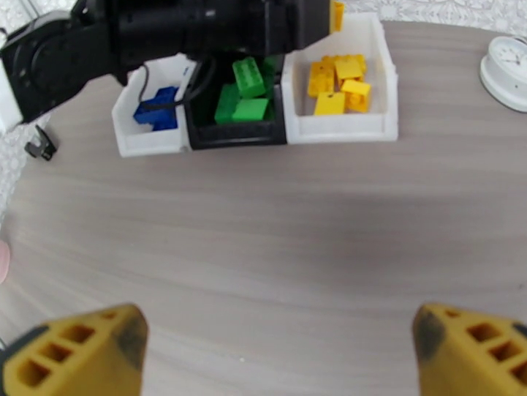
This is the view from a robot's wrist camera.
Query: To pass between the round white clock and the green lego near x=248, y=77 without going around either, which side of the round white clock should the fingers skim past, right or left?
Result: left
Query: In a mirror-image copy of this photo, is the green lego near x=248, y=77 to the right or left of the round white clock?
Result: right
